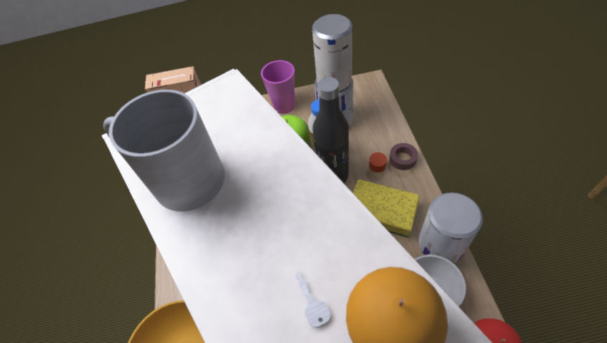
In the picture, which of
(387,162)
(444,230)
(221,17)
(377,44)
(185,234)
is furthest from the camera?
(221,17)

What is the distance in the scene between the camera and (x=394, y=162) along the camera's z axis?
0.73 m

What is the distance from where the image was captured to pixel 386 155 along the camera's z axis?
2.486 feet

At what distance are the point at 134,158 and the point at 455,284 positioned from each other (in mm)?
489

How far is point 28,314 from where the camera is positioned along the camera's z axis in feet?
5.20

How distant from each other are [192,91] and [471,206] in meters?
0.43

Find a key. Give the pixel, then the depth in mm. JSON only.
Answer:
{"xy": [313, 306], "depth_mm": 341}

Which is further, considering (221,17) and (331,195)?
(221,17)

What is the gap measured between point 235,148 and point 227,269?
14.9cm

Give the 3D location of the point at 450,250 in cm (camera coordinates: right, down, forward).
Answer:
(21.9, 11.7, 57.2)

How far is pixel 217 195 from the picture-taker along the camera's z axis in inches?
16.63

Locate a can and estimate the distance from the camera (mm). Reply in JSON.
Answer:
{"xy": [450, 226], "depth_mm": 542}

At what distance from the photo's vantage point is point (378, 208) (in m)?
0.66

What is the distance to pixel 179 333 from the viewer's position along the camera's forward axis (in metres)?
0.60

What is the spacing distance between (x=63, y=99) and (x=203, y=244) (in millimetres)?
2419

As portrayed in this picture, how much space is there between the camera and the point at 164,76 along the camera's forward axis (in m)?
0.69

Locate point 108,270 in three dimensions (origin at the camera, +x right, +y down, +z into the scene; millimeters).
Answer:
(-842, 428, 1663)

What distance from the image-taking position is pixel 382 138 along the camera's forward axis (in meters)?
0.78

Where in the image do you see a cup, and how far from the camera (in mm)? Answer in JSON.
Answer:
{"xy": [280, 89], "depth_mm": 777}

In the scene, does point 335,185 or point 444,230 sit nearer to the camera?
point 335,185

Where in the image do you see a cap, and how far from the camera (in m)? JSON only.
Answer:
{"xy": [377, 162], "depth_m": 0.724}
